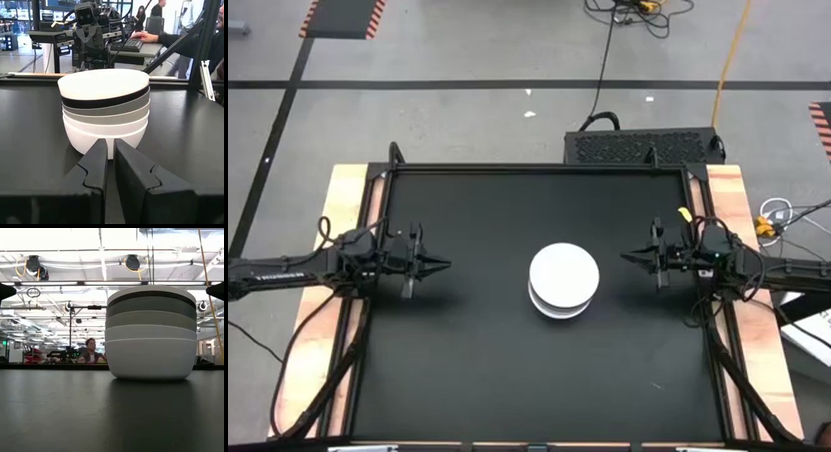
| the table located at (190, 137)-to-pixel (158, 50) depth gap | 76 centimeters |
| pixel (216, 136)-to-pixel (33, 44) depth gap | 86 centimeters |
| pixel (106, 130)-to-pixel (165, 136) depth gap | 14 centimeters |
| pixel (93, 160)-to-pixel (91, 97) depth gap | 22 centimeters |
| pixel (106, 130) → the table located at (190, 137) length | 23 centimeters |
| straight-line distance pixel (93, 160) to pixel (165, 136) | 38 centimeters |
